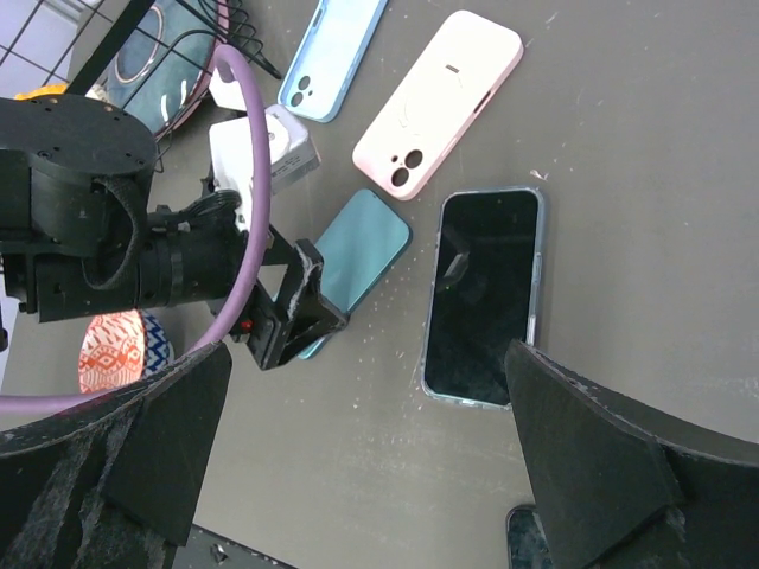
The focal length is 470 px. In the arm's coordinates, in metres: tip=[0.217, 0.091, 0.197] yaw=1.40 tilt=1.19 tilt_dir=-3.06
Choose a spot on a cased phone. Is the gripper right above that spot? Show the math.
Cased phone: pixel (368, 236)
Spot straight below the gripper: (521, 379)
Offset right in the image ≈ -0.114 m
Offset up in the image ≈ 0.118 m
Image right, in the arm's axes = (cos(yaw), sin(yaw)) = (cos(1.40), sin(1.40)) = (0.170, 0.985)
Image up, in the arm's axes = (-sin(yaw), cos(yaw)) = (-0.985, 0.170)
Move = offset right * image right + offset up * image up = -0.114 * (0.170, 0.985) + 0.118 * (-0.985, 0.170) = (-0.136, -0.092) m
Goal = tip + move = (0.217, 0.091) + (-0.136, -0.092) = (0.081, -0.001) m
Distance to move = sqrt((-0.136)^2 + (-0.092)^2) = 0.164 m
Lined up (within 0.02 m)? 0.164 >= 0.02, so no
